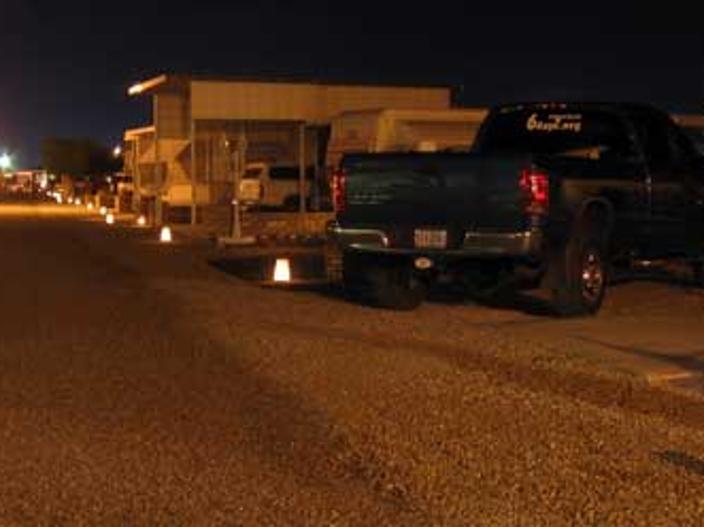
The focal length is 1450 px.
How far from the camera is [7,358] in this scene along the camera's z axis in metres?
11.0

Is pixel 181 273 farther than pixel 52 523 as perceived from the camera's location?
Yes

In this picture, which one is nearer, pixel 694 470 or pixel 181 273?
pixel 694 470

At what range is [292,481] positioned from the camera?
6.82 metres

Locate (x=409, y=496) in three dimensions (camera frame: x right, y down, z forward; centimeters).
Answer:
(26, 105, 656)

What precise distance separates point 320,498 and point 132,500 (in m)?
0.84

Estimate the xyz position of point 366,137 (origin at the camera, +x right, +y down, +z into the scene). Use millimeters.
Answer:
(297, -2534, 29056)

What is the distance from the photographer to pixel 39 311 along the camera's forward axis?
14.3 metres

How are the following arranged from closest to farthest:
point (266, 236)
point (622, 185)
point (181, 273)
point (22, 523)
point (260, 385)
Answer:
point (22, 523) → point (260, 385) → point (622, 185) → point (181, 273) → point (266, 236)

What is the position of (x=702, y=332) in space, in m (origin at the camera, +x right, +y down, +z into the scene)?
(2.97, 0.58, 12.33)

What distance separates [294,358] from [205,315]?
3223 millimetres

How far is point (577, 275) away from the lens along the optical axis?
13310 mm

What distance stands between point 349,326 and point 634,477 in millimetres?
6210

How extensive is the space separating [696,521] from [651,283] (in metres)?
11.3

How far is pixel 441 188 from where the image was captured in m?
13.4

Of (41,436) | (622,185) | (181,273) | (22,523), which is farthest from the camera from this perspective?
(181,273)

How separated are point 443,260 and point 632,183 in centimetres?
218

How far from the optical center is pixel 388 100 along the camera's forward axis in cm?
4302

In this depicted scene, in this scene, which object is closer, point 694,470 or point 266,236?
point 694,470

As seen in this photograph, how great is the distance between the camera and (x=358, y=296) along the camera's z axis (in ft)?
48.8

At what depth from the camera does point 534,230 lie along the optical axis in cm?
1292

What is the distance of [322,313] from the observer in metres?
14.0

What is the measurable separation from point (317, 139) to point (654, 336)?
27916mm
